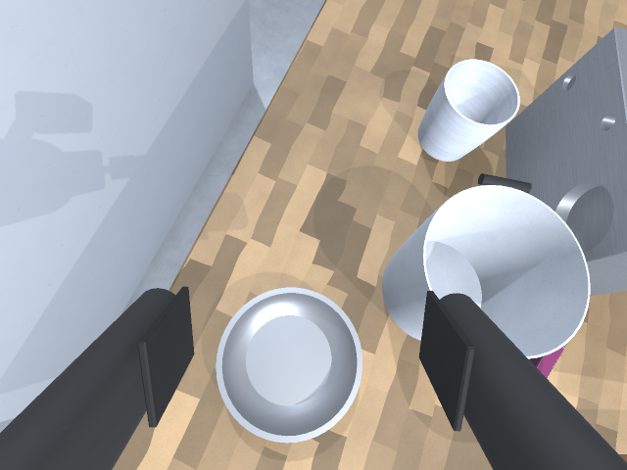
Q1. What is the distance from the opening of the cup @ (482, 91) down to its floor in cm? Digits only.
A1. 5.2

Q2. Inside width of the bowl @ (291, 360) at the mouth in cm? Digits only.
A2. 7.8

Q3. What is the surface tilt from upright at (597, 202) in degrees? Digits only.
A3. 0

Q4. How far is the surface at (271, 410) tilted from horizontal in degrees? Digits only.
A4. 36

